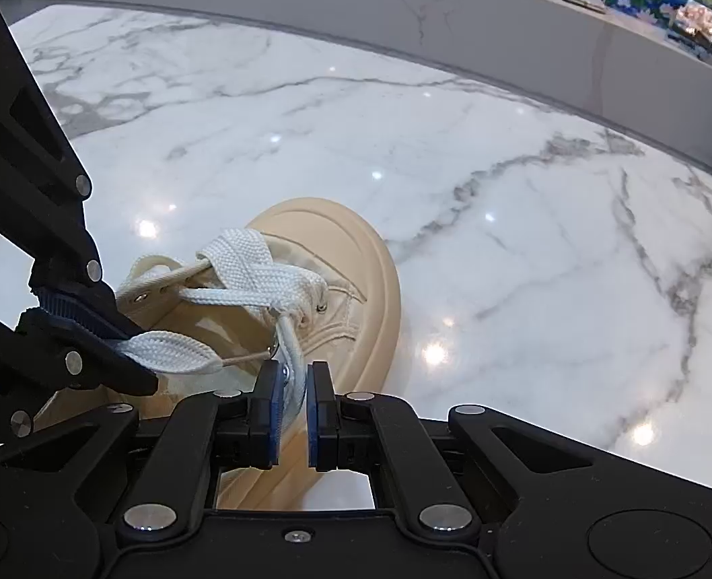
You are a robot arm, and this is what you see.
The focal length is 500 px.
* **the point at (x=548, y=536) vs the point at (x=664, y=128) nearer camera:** the point at (x=548, y=536)
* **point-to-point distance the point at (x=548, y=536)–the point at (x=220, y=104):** 46.2 centimetres
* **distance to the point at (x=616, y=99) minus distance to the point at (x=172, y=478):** 120.9 centimetres
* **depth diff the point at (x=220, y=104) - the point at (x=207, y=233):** 11.1 centimetres
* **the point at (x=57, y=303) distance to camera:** 13.3 centimetres
